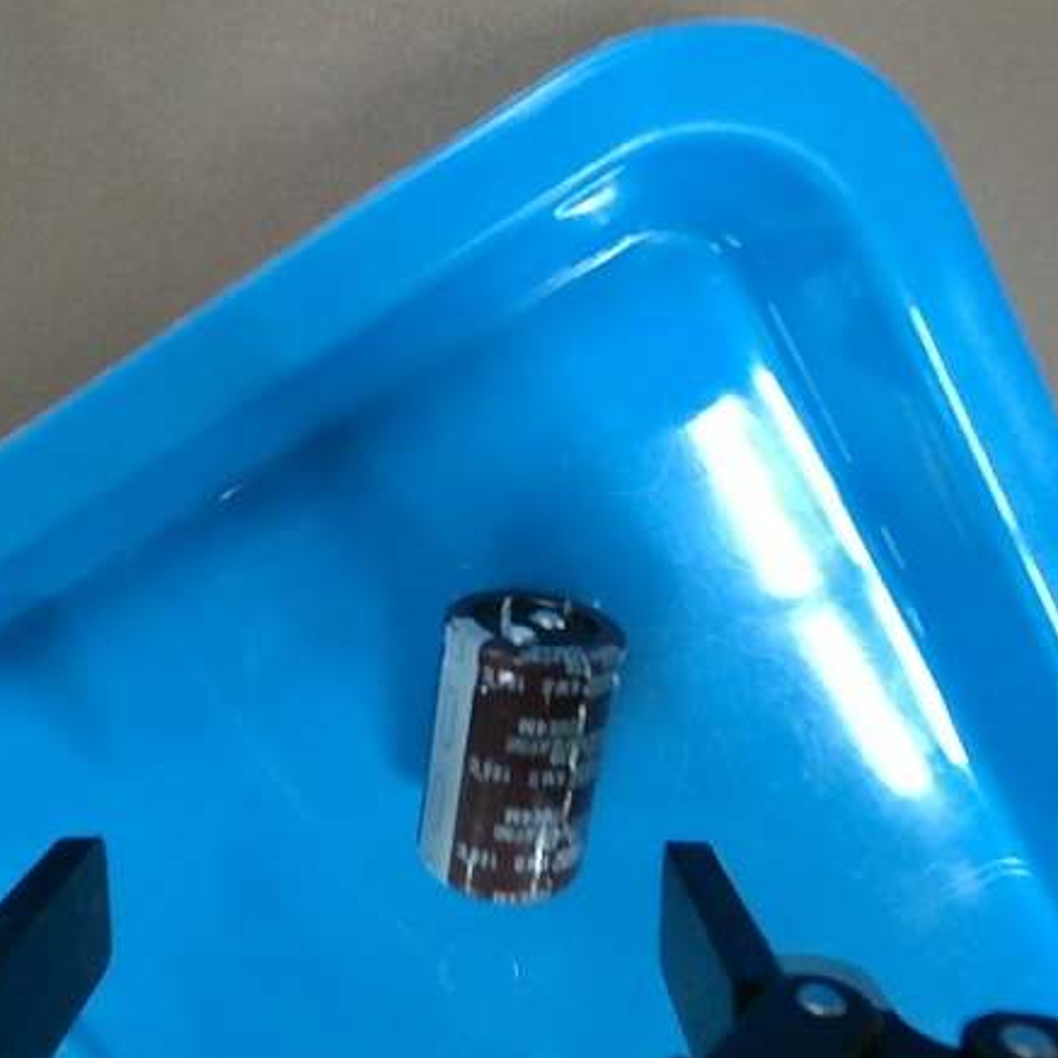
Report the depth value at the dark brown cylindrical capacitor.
about 5.6 inches
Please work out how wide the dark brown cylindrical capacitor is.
about 1.0 inches
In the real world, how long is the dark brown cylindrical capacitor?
about 2.0 inches
